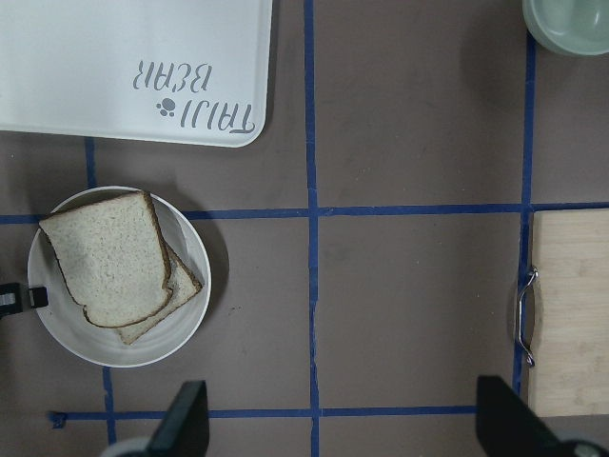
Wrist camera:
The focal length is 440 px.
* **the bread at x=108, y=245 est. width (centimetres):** 11.3
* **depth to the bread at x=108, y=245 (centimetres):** 45.7
